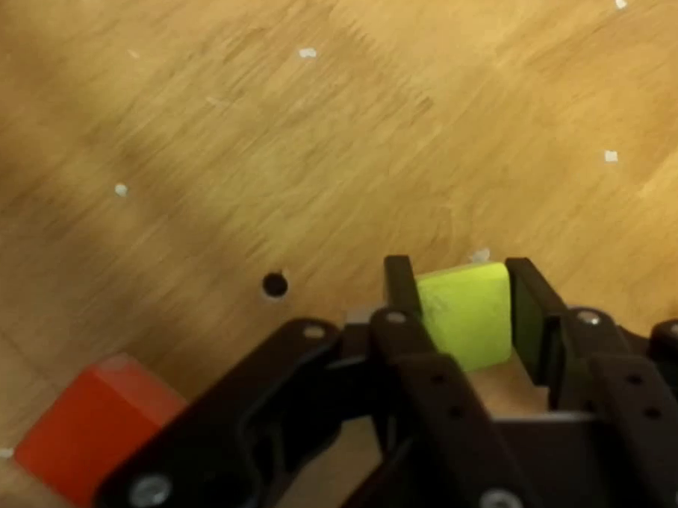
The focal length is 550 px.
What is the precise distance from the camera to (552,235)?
0.191m

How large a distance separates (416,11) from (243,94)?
0.223 feet

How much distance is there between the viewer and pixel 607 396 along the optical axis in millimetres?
92

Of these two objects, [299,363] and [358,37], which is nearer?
[299,363]

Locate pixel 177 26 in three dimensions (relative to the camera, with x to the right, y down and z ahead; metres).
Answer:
(-0.056, -0.079, 0.193)

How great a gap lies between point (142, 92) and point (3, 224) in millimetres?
64

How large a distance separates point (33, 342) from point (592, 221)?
0.644ft

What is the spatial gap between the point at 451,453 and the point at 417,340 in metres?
0.041

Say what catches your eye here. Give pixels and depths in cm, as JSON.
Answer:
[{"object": "yellow block", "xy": [466, 315], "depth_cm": 15.9}]

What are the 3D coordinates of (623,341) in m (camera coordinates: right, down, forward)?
(0.063, 0.019, 0.119)

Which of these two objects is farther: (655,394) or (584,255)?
(584,255)

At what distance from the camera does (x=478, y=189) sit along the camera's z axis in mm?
191

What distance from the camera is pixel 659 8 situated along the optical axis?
0.194 meters

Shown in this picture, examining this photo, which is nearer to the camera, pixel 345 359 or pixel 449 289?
pixel 345 359

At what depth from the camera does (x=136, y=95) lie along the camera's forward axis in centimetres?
19.2

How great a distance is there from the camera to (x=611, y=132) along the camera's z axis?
7.56 inches

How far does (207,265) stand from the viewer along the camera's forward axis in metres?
0.189

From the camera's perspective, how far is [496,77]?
193 mm
